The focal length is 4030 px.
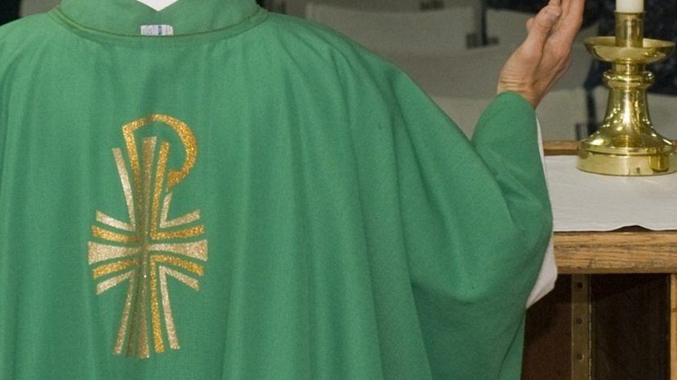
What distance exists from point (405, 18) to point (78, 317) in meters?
7.33

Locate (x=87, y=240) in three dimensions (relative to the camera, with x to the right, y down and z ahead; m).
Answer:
(-0.29, 0.06, 4.70)

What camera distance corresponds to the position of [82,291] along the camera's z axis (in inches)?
185

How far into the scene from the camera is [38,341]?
4.69 m

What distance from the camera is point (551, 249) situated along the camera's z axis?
5.22m

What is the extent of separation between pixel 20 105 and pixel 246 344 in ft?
1.26

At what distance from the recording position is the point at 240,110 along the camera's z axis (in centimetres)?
469

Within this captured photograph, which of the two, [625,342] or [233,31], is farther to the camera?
[625,342]

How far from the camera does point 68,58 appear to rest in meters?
4.73

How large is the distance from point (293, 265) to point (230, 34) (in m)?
0.30

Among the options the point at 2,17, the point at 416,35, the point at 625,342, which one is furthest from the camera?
the point at 2,17

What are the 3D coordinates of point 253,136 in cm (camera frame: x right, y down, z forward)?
(-10, -6, 469)

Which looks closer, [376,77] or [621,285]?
[376,77]

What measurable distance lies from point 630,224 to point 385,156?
103 centimetres

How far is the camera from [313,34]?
482 cm

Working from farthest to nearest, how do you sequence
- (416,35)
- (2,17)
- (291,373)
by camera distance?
(2,17)
(416,35)
(291,373)

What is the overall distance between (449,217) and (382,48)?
6.74 m

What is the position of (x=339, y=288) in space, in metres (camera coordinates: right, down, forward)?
(0.00, 0.12, 4.72)

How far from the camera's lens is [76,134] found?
184 inches

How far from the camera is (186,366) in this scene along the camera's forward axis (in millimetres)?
4704

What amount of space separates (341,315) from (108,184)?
315 millimetres

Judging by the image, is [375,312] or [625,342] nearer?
[375,312]

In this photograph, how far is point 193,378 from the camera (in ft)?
15.4
